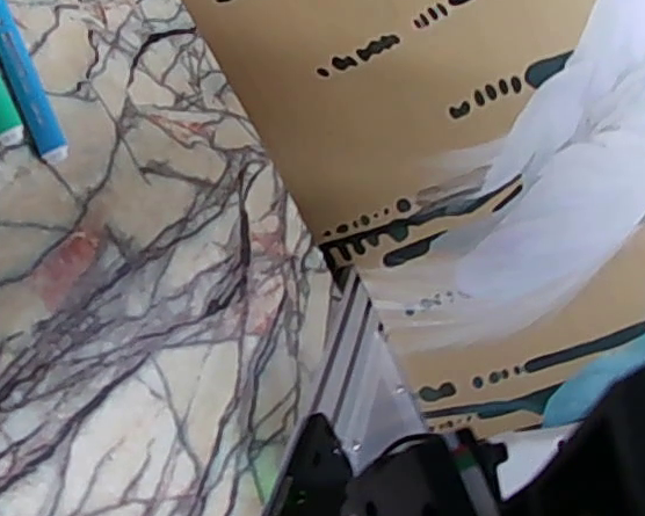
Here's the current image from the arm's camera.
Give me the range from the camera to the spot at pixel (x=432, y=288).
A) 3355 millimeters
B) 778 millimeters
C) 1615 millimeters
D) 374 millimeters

B

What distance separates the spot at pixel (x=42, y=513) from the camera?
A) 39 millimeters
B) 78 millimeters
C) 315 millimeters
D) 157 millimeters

C

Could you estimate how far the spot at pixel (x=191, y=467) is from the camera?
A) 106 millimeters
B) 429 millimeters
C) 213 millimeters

B

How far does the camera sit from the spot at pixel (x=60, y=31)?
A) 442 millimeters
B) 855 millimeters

A

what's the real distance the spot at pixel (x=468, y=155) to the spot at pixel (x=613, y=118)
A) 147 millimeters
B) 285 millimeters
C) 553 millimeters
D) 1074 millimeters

A

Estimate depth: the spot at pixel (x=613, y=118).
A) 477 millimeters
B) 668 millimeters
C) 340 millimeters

B

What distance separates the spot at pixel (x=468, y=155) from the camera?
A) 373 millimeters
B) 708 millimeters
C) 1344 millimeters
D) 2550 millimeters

B

